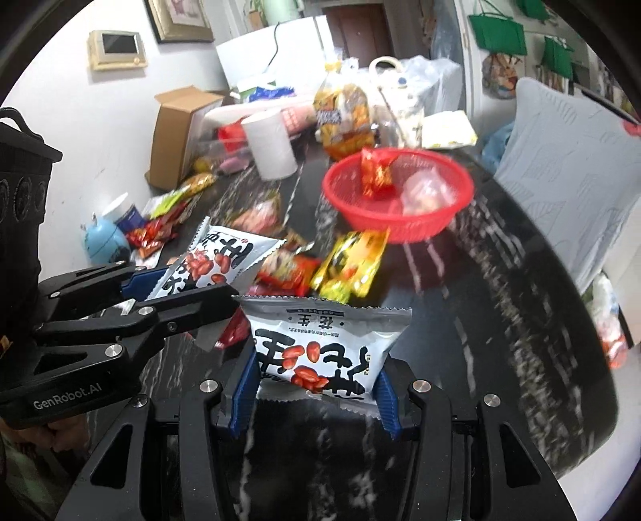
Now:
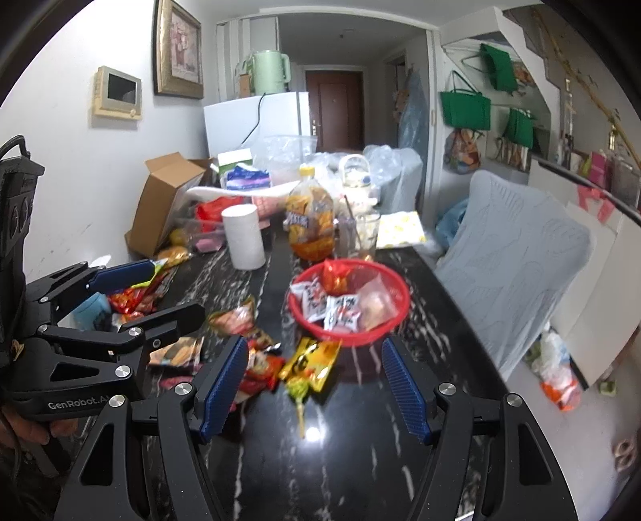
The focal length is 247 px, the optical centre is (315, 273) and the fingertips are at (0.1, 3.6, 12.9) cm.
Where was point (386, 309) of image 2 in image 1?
[443, 198]
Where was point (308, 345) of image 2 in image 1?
[347, 238]
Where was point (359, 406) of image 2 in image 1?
[420, 320]
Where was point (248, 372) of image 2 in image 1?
[269, 280]
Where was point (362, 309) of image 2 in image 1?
[413, 197]
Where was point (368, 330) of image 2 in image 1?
[423, 214]
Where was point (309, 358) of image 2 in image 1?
[348, 253]
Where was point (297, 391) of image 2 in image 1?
[334, 299]
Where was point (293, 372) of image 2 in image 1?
[328, 275]
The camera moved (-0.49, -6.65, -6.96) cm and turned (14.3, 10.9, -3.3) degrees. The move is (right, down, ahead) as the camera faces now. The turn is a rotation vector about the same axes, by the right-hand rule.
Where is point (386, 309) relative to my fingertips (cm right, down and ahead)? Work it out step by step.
Match in image 1: (443, 198)
Lens distortion: too large to triangulate
Depth: about 34.6 cm
Right of the camera: about 10.3 cm
Down from the camera: about 5.2 cm
Offset = (right, down, depth) - fingertips = (10.3, 5.2, 34.6) - (0.1, 3.6, 12.9) = (10.2, 1.6, 21.7) cm
Would the fingertips close on that exact spot? no
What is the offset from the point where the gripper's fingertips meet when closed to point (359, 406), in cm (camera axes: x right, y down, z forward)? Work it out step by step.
Match in image 1: (420, 320)
Lens distortion: too large to triangulate
Depth: about 26.8 cm
Right of the camera: about 5.4 cm
Down from the camera: about 16.3 cm
Offset = (right, down, depth) - fingertips = (5.4, 16.3, 26.8) - (0.1, 3.6, 12.9) = (5.3, 12.7, 13.9) cm
Would the fingertips close on that exact spot? no
